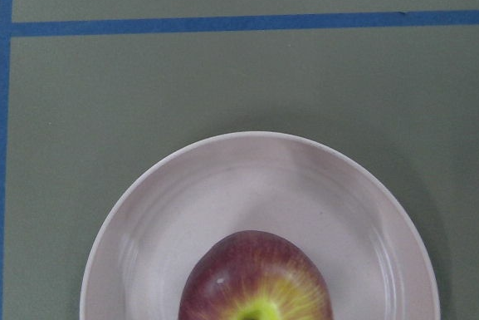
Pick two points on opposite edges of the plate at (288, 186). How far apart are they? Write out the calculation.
Actual size: about 17.6 cm
Edge pixels: (102, 225), (413, 225)
Apparent size = 413 - 102 = 311 px
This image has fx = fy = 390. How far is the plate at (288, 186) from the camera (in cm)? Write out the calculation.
Distance = focal length * actual size / apparent size = 390 * 17.6 / 311 = 22.1 cm
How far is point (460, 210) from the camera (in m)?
0.243
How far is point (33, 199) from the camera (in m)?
0.254
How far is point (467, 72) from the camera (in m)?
0.251
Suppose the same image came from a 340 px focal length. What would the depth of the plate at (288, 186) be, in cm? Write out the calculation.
Distance = focal length * actual size / apparent size = 340 * 17.6 / 311 = 19.2 cm
